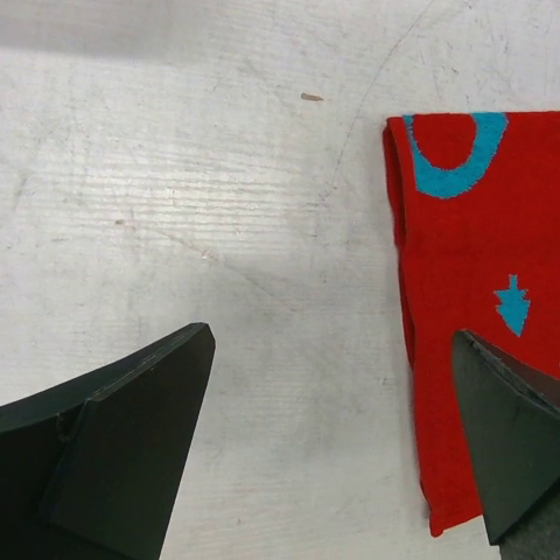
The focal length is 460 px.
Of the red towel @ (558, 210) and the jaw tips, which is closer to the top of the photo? The red towel @ (558, 210).
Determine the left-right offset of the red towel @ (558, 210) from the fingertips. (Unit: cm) 14.0 cm right.
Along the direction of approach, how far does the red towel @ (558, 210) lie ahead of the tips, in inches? About 5.7 in.
